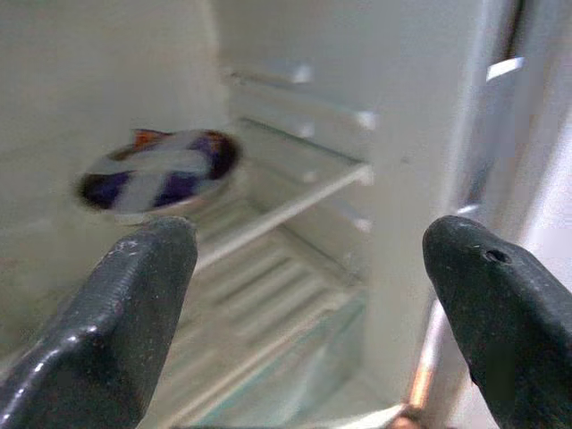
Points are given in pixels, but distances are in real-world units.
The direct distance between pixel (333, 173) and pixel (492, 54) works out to 19.8 cm.
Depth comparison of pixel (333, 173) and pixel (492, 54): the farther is pixel (333, 173).
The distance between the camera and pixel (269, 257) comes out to 50.9 cm.
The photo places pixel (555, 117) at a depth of 24.6 cm.
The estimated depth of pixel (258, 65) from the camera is 42.9 cm.
